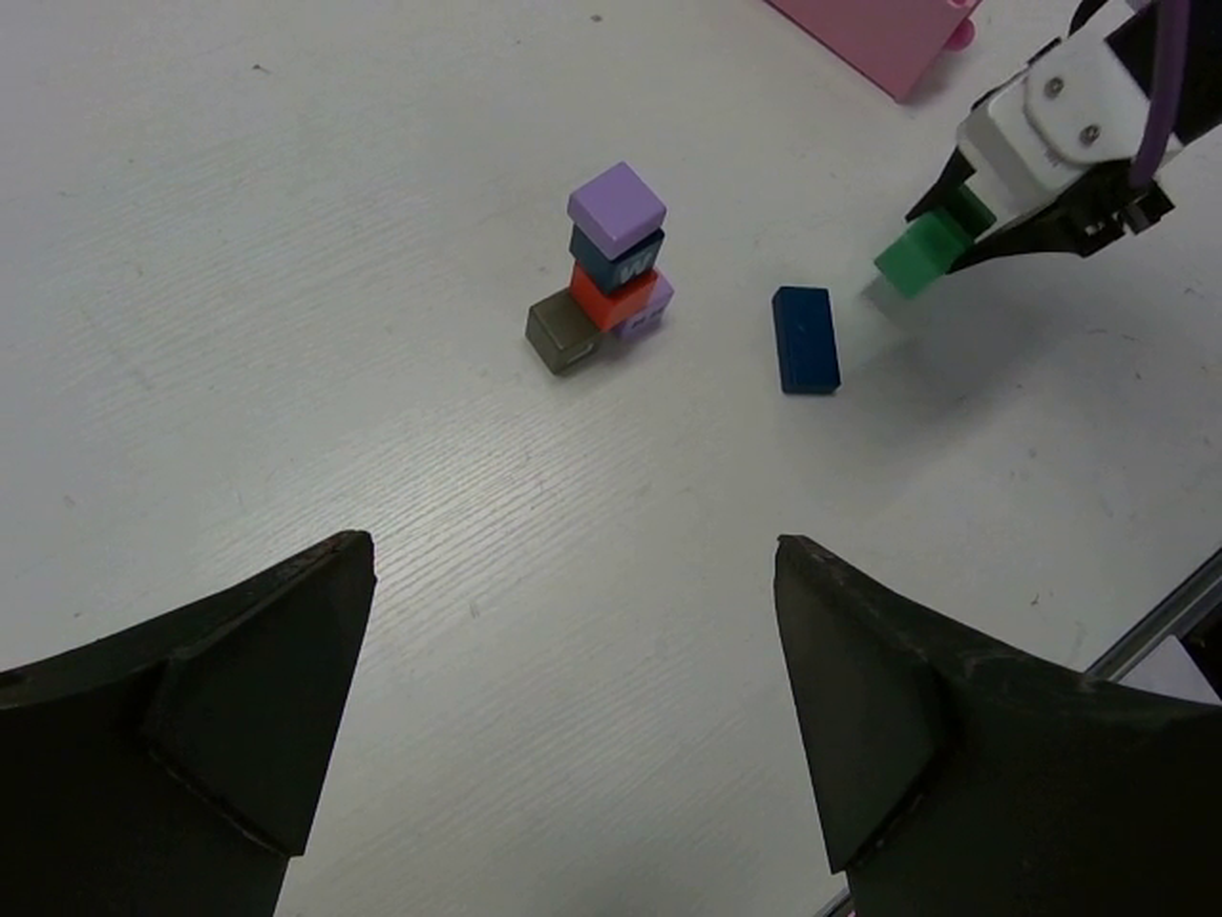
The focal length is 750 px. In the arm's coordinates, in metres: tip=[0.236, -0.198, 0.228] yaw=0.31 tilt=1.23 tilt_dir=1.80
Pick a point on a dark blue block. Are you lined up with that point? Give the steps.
Dark blue block: pixel (608, 272)
Spot straight below the gripper: (495, 651)
Error right in the image ≈ 0.036 m
Error up in the image ≈ 0.155 m
Image right, in the arm's axes = (cos(yaw), sin(yaw)) = (cos(0.31), sin(0.31)) = (0.952, 0.305)
Image up, in the arm's axes = (-sin(yaw), cos(yaw)) = (-0.305, 0.952)
Move = error right × image right + error up × image up = 0.036 × (0.952, 0.305) + 0.155 × (-0.305, 0.952) = (-0.013, 0.159) m
Goal = tip + move = (0.236, -0.198) + (-0.013, 0.159) = (0.223, -0.039) m
Length of the move = √((-0.013)² + 0.159²) = 0.160 m
Lined up (within 0.02 m)? 0.160 ≥ 0.02, so no
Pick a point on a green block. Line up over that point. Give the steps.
Green block: pixel (936, 239)
Spot straight below the gripper: (495, 651)
Error right in the image ≈ 0.218 m
Error up in the image ≈ 0.209 m
Image right, in the arm's axes = (cos(yaw), sin(yaw)) = (cos(0.31), sin(0.31)) = (0.952, 0.305)
Image up, in the arm's axes = (-sin(yaw), cos(yaw)) = (-0.305, 0.952)
Move = error right × image right + error up × image up = 0.218 × (0.952, 0.305) + 0.209 × (-0.305, 0.952) = (0.144, 0.265) m
Goal = tip + move = (0.236, -0.198) + (0.144, 0.265) = (0.380, 0.067) m
Length of the move = √(0.144² + 0.265²) = 0.302 m
Lined up already (within 0.02 m)? 0.302 ≥ 0.02, so no
